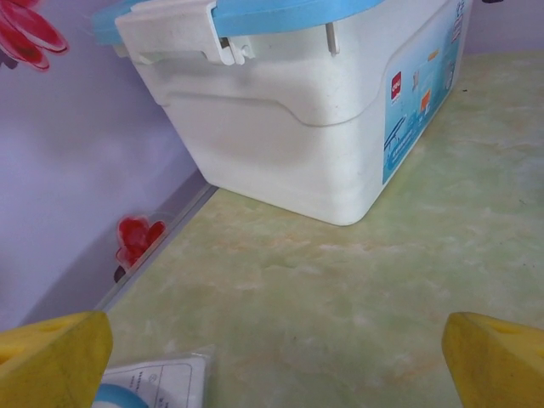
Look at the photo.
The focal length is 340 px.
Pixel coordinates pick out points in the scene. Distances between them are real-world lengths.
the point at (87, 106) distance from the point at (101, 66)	41 mm
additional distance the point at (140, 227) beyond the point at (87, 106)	68 mm
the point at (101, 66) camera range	314 mm
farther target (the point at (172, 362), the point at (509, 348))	the point at (172, 362)
